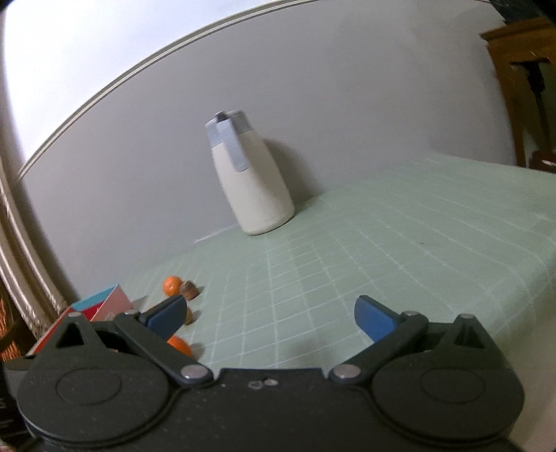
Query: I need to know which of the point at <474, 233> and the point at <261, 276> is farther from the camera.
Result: The point at <261, 276> is further away.
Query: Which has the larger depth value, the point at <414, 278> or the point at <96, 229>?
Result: The point at <96, 229> is the more distant one.
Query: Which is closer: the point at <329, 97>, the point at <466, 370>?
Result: The point at <466, 370>, I think.
